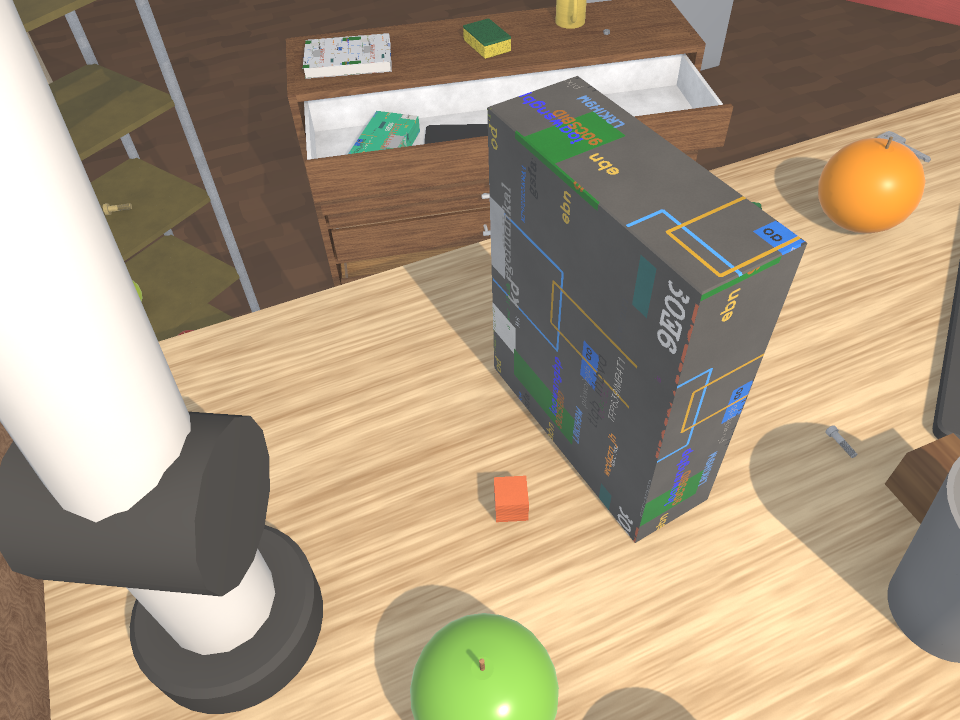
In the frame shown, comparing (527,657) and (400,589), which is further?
(400,589)

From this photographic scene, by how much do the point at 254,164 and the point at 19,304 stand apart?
230.5 centimetres

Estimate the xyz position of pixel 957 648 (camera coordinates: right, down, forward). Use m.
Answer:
(0.258, 0.156, 0.404)

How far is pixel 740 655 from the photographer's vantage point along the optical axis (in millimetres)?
427

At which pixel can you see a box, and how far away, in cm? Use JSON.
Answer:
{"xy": [627, 296], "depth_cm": 35.8}

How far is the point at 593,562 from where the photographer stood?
0.47 m

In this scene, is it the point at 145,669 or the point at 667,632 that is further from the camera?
the point at 667,632

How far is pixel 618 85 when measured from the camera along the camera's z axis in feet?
5.55

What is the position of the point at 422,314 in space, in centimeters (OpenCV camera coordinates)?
(-4.7, -3.7, 61.2)

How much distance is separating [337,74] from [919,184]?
4.120 ft

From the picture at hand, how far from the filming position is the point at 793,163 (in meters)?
0.73

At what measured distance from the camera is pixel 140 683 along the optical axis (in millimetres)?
427

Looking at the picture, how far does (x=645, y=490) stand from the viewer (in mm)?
428

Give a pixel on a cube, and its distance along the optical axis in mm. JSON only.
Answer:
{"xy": [511, 499], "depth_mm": 473}

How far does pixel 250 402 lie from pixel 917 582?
17.48 inches

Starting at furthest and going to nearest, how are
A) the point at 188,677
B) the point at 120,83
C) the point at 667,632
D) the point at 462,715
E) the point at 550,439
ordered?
the point at 120,83, the point at 550,439, the point at 667,632, the point at 188,677, the point at 462,715

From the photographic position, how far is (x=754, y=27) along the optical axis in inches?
112.45

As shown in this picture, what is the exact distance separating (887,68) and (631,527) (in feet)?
9.13

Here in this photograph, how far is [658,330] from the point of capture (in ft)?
1.14
